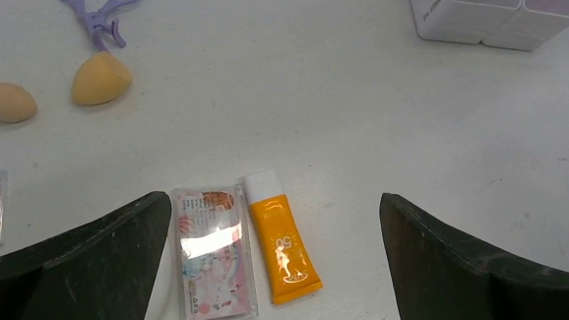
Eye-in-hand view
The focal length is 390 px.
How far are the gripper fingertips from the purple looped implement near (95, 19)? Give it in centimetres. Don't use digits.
Thirty-three centimetres.
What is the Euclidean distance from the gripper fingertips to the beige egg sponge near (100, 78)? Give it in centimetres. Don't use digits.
Twenty-six centimetres.
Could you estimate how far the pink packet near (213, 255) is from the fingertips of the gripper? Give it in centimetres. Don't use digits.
Twenty centimetres.
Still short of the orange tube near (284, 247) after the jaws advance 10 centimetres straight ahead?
No.
